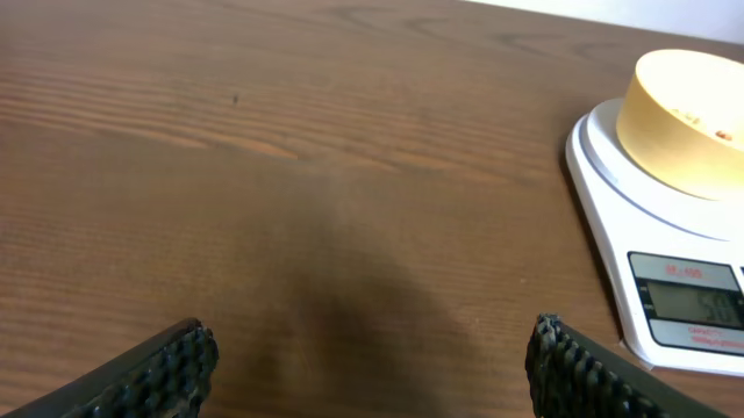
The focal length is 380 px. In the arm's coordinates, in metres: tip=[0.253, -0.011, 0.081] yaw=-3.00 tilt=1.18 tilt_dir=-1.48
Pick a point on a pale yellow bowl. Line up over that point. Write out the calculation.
Pale yellow bowl: pixel (663, 121)
Going straight down, the gripper lands: below the picture
Gap right in the picture ≈ 0.173 m
Gap up in the picture ≈ 0.149 m
Picture right, in the arm's axes = (cos(yaw), sin(yaw)) = (cos(-3.00), sin(-3.00)) = (-0.990, -0.141)
Picture up, in the arm's axes = (-sin(yaw), cos(yaw)) = (0.141, -0.990)
Move = gap right × picture right + gap up × picture up = 0.173 × (-0.990, -0.141) + 0.149 × (0.141, -0.990) = (-0.150, -0.172) m
Goal = tip + move = (0.253, -0.011) + (-0.150, -0.172) = (0.103, -0.183) m
Distance to move = √((-0.150)² + (-0.172)²) = 0.228 m
Lined up before moving (within 0.02 m)? 0.228 ≥ 0.02, so no
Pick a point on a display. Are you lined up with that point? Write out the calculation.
Display: pixel (682, 302)
Going straight down, the gripper lands: below the picture
Gap right in the picture ≈ 0.185 m
Gap up in the picture ≈ 0.064 m
Picture right, in the arm's axes = (cos(yaw), sin(yaw)) = (cos(-3.00), sin(-3.00)) = (-0.990, -0.141)
Picture up, in the arm's axes = (-sin(yaw), cos(yaw)) = (0.141, -0.990)
Move = gap right × picture right + gap up × picture up = 0.185 × (-0.990, -0.141) + 0.064 × (0.141, -0.990) = (-0.174, -0.089) m
Goal = tip + move = (0.253, -0.011) + (-0.174, -0.089) = (0.079, -0.100) m
Distance to move = √((-0.174)² + (-0.089)²) = 0.195 m
Lined up (within 0.02 m)? 0.195 ≥ 0.02, so no
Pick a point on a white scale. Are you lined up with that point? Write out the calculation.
White scale: pixel (667, 232)
Going straight down, the gripper lands: below the picture
Gap right in the picture ≈ 0.195 m
Gap up in the picture ≈ 0.110 m
Picture right, in the arm's axes = (cos(yaw), sin(yaw)) = (cos(-3.00), sin(-3.00)) = (-0.990, -0.141)
Picture up, in the arm's axes = (-sin(yaw), cos(yaw)) = (0.141, -0.990)
Move = gap right × picture right + gap up × picture up = 0.195 × (-0.990, -0.141) + 0.110 × (0.141, -0.990) = (-0.178, -0.136) m
Goal = tip + move = (0.253, -0.011) + (-0.178, -0.136) = (0.075, -0.147) m
Distance to move = √((-0.178)² + (-0.136)²) = 0.224 m
Lined up (within 0.02 m)? 0.224 ≥ 0.02, so no
